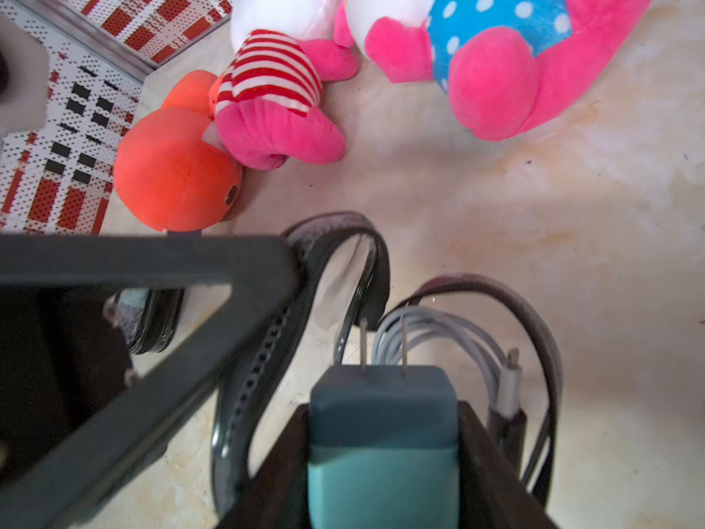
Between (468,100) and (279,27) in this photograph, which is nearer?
(468,100)

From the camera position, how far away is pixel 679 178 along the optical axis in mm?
134

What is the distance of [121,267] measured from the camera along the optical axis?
7.3 cm

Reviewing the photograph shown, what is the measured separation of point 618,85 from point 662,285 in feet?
0.365

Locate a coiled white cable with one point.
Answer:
[439,326]

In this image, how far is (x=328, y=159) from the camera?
262mm

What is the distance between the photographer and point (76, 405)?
8.0 cm

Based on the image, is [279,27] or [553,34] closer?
[553,34]

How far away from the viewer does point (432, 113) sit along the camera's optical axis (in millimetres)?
226

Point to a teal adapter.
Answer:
[383,458]

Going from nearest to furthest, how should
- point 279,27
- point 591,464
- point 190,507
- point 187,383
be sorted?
point 187,383
point 591,464
point 279,27
point 190,507

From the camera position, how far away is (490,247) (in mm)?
180

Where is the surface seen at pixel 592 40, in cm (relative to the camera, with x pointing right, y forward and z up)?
(11.6, 13.1, 10.1)

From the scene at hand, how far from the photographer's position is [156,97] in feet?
1.856

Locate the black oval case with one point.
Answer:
(545, 338)

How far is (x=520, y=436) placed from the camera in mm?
98

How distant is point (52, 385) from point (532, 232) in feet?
0.674

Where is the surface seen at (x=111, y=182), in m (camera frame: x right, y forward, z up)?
(-0.461, 0.617, 0.148)

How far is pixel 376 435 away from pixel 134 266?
0.229 feet
